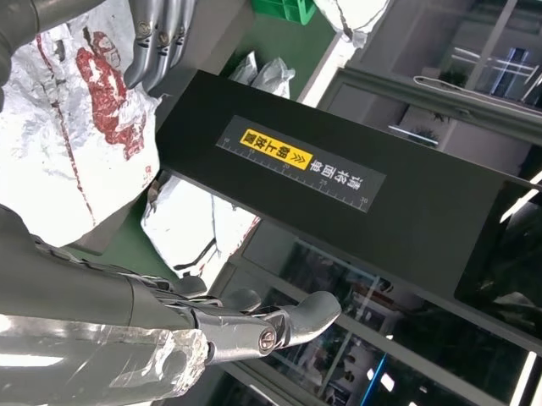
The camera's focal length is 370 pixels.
The depth of pixel <291, 134> is 437 millimetres.
Seen from the camera, pixel <284, 106> lies at a depth of 450 millimetres.
From pixel <469, 253> to pixel <518, 277> it is 44 millimetres.
When pixel <100, 227> and pixel <518, 277> are compared by distance to the camera, the closer is pixel <518, 277>.
Measured from the camera, pixel <469, 253> is 358 millimetres away.
The camera depth at pixel <351, 128> is 423 millimetres.
From the lens, pixel <362, 233> is about 383 millimetres away.
